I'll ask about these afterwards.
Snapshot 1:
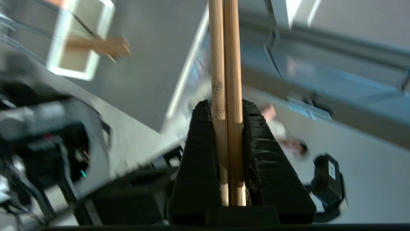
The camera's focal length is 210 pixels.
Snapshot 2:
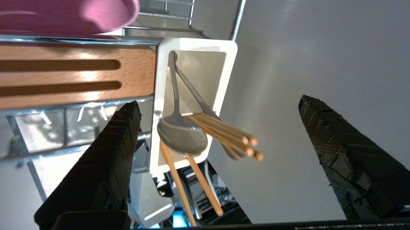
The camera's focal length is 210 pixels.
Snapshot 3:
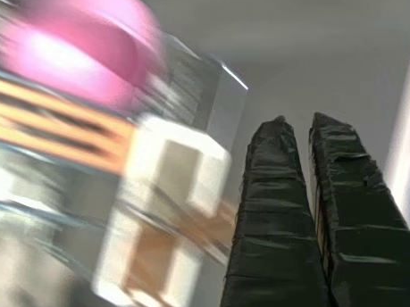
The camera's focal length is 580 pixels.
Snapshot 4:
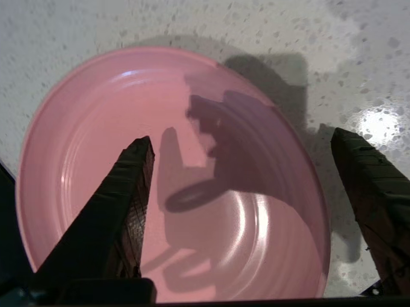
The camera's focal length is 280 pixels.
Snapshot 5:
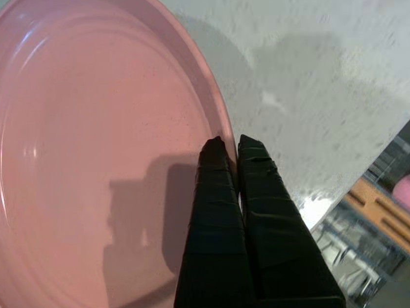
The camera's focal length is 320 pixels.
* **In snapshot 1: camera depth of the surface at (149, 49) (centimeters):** 39.7
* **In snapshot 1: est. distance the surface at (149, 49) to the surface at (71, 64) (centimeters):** 17.3
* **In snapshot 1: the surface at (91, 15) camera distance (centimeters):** 42.0
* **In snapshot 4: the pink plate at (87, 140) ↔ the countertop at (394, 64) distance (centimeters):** 19.7
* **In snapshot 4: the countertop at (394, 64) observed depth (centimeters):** 13.9
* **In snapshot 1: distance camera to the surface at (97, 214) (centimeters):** 49.4
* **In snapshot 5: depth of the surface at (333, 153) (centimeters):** 23.7
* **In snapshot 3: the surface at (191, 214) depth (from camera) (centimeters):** 58.7
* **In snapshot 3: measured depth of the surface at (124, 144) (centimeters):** 56.2
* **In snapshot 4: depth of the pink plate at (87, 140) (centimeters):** 20.3
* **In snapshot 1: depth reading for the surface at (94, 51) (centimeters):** 42.7
